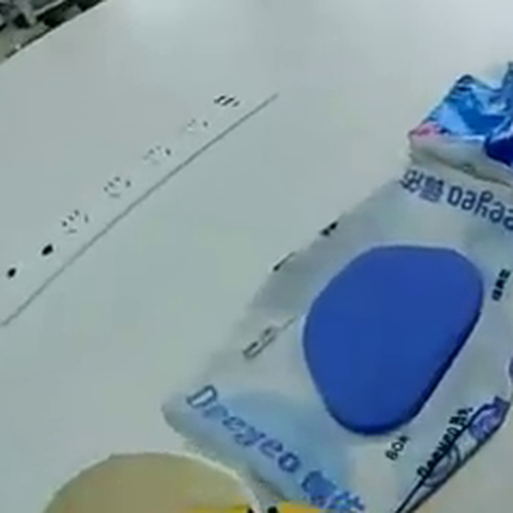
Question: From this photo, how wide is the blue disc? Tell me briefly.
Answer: Measured across, the blue disc comes to 7.1 cm.

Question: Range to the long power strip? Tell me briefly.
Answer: Looking through the camera, the long power strip is about 35.6 cm away.

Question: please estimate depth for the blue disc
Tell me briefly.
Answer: The distance between the lens and the blue disc is 20.9 cm.

